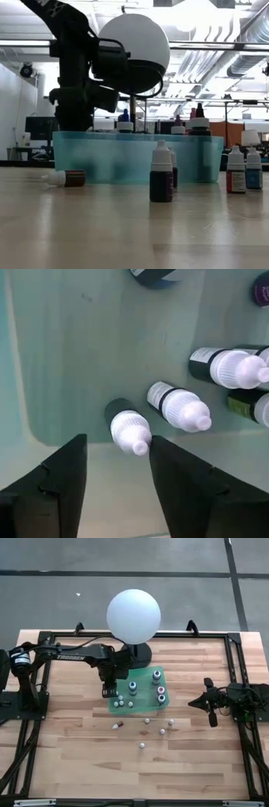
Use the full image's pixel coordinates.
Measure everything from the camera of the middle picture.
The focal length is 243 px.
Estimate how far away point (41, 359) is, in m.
0.128
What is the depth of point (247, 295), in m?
0.132
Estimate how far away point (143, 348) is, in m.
0.133
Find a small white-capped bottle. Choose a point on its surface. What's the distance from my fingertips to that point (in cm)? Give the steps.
Where the fingertips would meet: pixel (123, 448), depth ≈ 11.0 cm
Small white-capped bottle: pixel (130, 425), depth ≈ 10.8 cm
Ahead = object depth − fingertip depth = 10.8 − 11.0 = -0.2 cm
Right of the fingertips ≈ 0.3 cm
Down from the fingertips ≈ -1.0 cm
Distance = √(ahead² + right² + down²) = √((-0.2)² + 0.3² + (-1.0)²) = 1.1 cm
